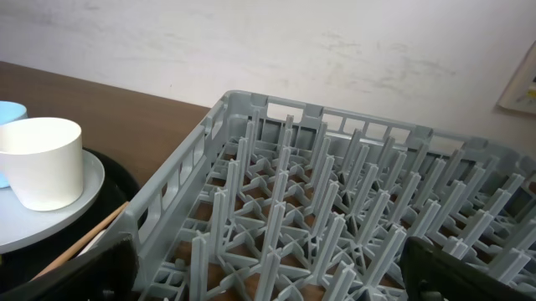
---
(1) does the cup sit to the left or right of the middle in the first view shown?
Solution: Left.
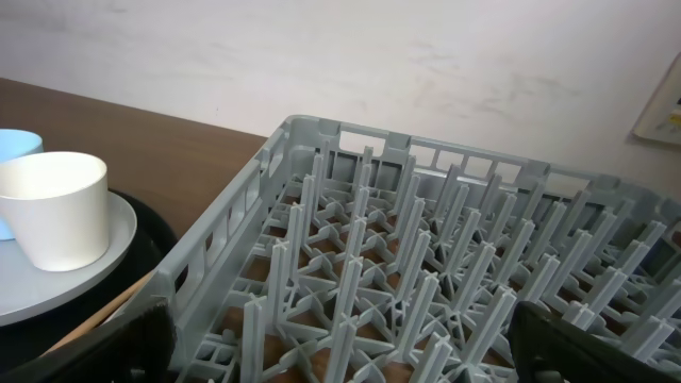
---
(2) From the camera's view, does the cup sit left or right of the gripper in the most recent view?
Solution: Left.
